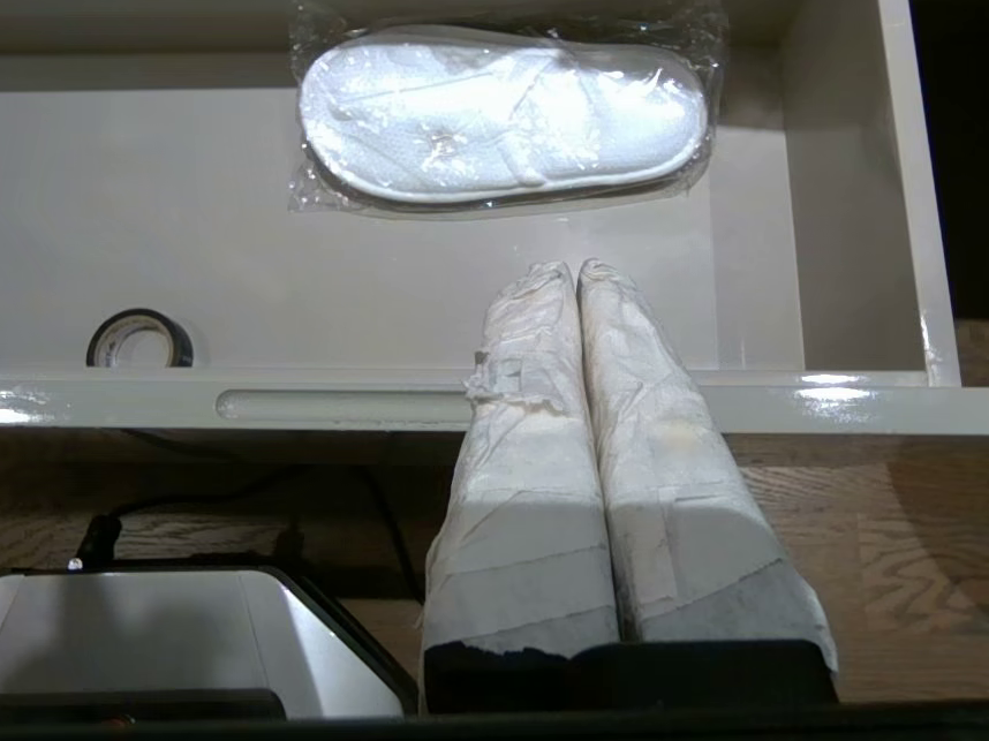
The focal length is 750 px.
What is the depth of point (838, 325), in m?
0.45
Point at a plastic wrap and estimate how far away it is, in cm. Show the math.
Location: (489, 112)
Edge pixels: (299, 110), (719, 102)
Span in the image = sqrt((719 - 299)^2 + (110 - 102)^2) = 420 px
Actual span ≈ 28.5 cm
Distance = focal length * actual span / span in the image = 750 * 28.5 / 420 = 50.9 cm
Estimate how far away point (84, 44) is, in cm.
54.5
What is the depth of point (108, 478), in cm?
88.7
